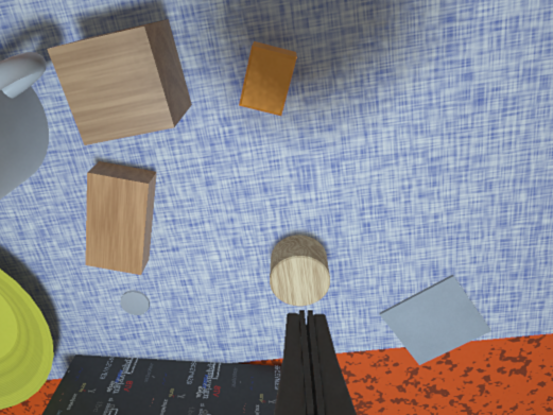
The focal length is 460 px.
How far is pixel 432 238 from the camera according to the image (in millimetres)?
297

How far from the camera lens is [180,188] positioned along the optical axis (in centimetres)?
28.4

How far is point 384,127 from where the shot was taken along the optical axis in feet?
0.873

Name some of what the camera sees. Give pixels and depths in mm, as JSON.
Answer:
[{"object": "block", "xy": [268, 79], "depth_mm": 232}, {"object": "tile", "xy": [435, 320], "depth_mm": 322}, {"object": "coin", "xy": [135, 303], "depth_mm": 321}, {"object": "cylinder", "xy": [299, 271], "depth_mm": 278}]

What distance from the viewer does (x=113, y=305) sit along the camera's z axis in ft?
1.066

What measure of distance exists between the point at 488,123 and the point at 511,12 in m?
0.058

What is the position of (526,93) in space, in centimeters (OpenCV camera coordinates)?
(13.6, -6.2, 25.7)

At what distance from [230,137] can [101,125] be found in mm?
77

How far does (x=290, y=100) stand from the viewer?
0.852ft

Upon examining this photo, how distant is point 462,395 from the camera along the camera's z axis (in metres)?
0.358

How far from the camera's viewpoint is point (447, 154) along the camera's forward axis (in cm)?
27.2

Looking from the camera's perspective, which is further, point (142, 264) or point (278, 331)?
point (278, 331)

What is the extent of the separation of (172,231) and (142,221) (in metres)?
0.029

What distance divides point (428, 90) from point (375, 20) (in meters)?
0.049

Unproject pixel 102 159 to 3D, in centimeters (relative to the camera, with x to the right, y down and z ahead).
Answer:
(-10.6, -2.9, 27.7)

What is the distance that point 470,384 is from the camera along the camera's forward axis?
35.3 cm

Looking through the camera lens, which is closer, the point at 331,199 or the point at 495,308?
the point at 331,199
